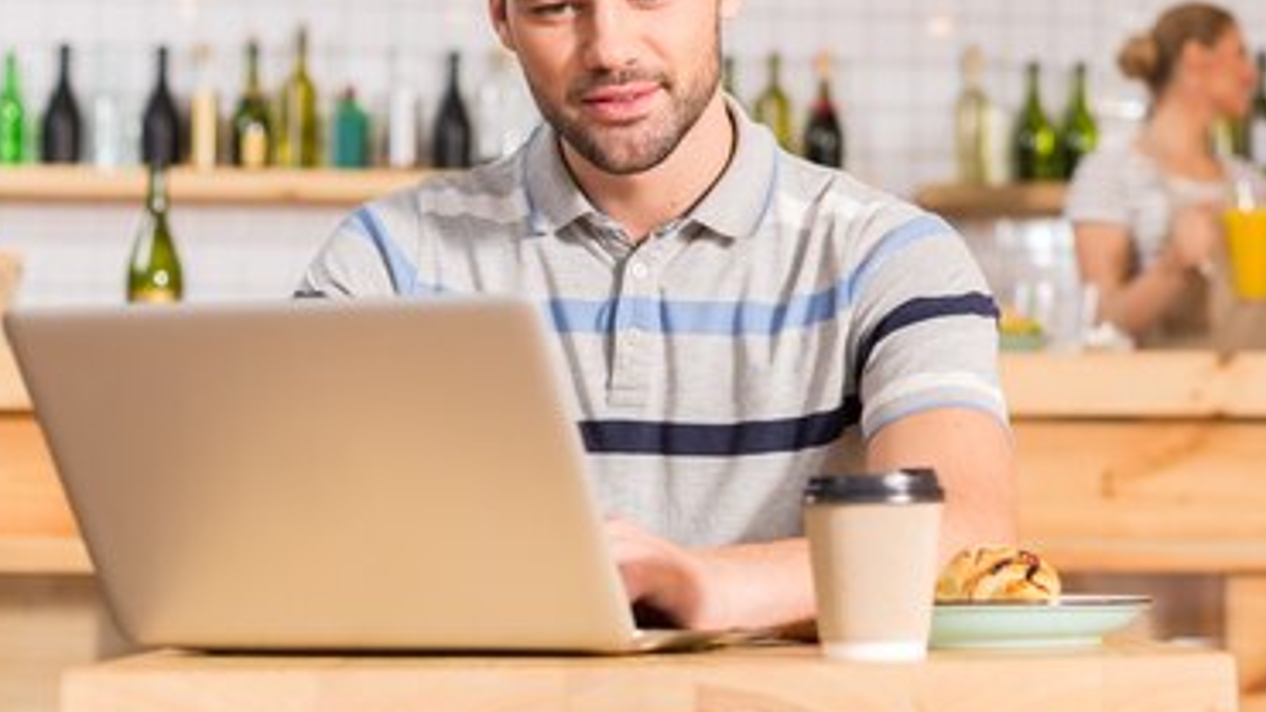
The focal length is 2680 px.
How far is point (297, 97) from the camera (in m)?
5.07
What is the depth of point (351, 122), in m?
5.02
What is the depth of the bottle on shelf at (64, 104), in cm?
498.4
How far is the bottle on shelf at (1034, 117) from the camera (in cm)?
532.8
